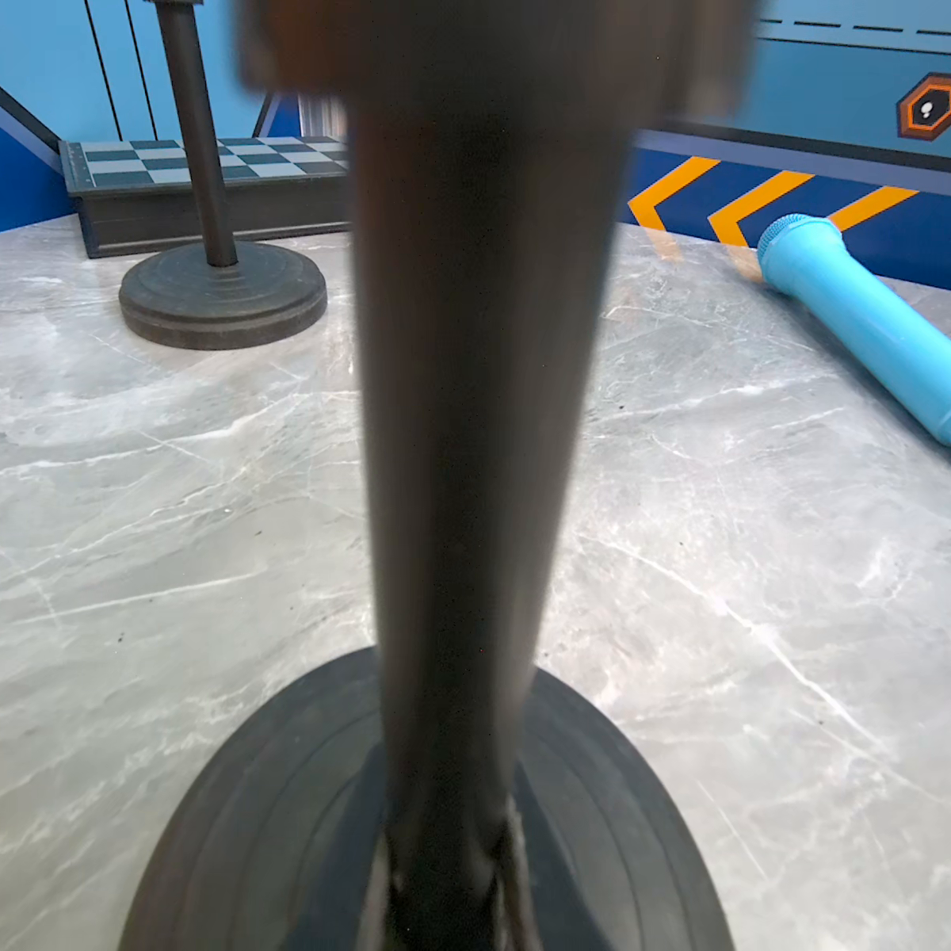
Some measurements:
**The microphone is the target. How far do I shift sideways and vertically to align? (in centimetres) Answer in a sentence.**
The gripper is lined up with the microphone once it moves 23.9 centimetres right and 1.7 centimetres up.

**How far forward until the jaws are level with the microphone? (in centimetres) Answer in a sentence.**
To be level with the microphone, the gripper must still advance 21.8 centimetres.

